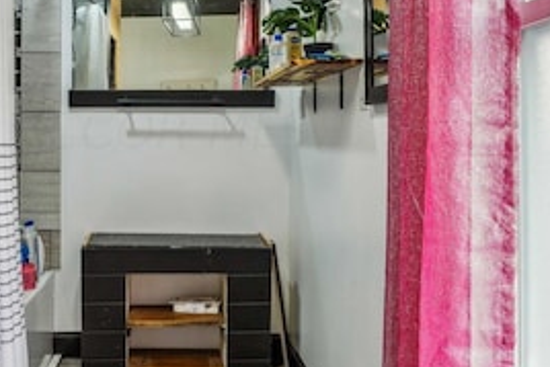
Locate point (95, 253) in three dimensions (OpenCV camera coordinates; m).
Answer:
(-0.82, 0.31, 2.81)

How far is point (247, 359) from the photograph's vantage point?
9.80ft

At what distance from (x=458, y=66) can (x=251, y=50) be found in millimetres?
2294

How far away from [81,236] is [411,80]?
95.9 inches

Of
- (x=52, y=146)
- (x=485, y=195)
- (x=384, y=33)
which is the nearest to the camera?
(x=485, y=195)

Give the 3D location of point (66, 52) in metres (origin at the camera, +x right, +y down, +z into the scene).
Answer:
(-1.08, -0.68, 3.12)

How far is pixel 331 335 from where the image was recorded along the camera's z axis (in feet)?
8.13

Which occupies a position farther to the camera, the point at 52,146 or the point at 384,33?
the point at 52,146

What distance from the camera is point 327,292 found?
2.53 metres

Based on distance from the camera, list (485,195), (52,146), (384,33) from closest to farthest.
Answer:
(485,195) → (384,33) → (52,146)

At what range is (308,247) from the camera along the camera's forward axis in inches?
113

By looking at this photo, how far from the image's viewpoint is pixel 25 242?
2851 mm

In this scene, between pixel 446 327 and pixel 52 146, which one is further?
pixel 52 146

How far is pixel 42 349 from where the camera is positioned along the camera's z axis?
298 cm

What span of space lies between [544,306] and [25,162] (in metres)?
2.57

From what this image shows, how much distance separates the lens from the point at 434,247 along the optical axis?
109 cm

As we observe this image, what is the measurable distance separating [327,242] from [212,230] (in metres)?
0.96

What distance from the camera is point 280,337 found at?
3.31 metres

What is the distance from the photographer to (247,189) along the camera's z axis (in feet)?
10.9

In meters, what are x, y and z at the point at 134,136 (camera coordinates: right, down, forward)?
(-0.74, -0.25, 3.21)

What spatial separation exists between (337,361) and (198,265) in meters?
0.80

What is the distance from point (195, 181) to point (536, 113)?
222cm
